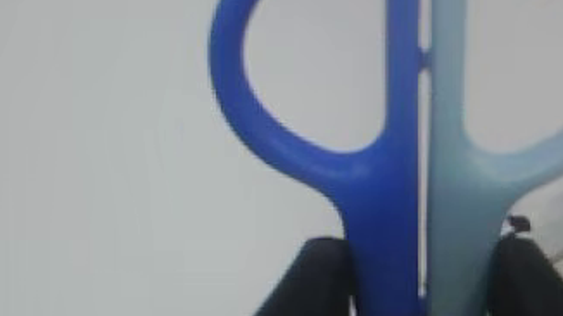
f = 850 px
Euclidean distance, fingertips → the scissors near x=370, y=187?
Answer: From the end effector fingertips to the scissors near x=370, y=187 it is 2.2 centimeters.
